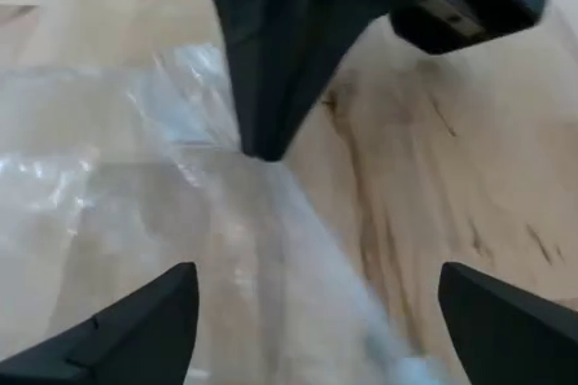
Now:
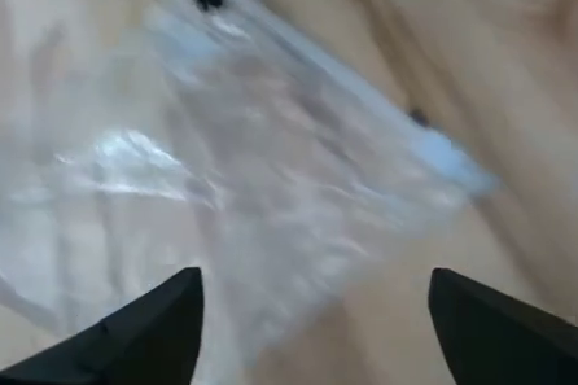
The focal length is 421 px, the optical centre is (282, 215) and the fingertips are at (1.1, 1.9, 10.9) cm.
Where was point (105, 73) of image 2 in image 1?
[45, 87]
